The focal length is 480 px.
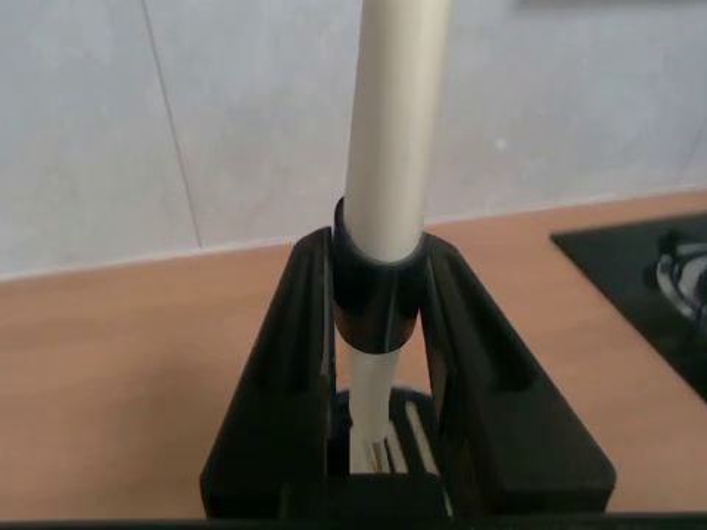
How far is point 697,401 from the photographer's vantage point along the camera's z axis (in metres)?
0.534

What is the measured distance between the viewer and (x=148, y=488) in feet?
1.361

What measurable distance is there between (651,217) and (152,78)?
825mm

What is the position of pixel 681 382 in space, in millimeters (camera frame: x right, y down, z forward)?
(374, 134, 556)

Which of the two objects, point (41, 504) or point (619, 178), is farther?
point (619, 178)

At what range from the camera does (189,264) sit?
0.674 meters

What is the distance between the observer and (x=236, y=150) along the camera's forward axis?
0.640 metres

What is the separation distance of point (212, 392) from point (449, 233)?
17.81 inches

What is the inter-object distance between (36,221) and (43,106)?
163 millimetres

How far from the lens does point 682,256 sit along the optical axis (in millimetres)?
737

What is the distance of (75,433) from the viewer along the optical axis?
453 millimetres

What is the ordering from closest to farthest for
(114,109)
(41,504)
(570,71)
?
(41,504) < (114,109) < (570,71)

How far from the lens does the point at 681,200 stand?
90.9 cm

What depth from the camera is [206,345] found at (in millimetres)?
554

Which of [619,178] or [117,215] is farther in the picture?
[619,178]

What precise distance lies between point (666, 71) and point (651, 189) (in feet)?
0.779

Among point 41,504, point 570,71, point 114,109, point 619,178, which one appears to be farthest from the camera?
point 619,178

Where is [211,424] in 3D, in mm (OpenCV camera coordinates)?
(-141, 158, 470)

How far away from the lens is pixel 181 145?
615mm

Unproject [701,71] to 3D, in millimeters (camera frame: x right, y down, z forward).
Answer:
(553, -308, 778)

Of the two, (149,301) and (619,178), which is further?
(619,178)

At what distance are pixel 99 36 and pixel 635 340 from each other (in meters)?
0.721

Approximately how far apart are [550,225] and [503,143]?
6.58 inches
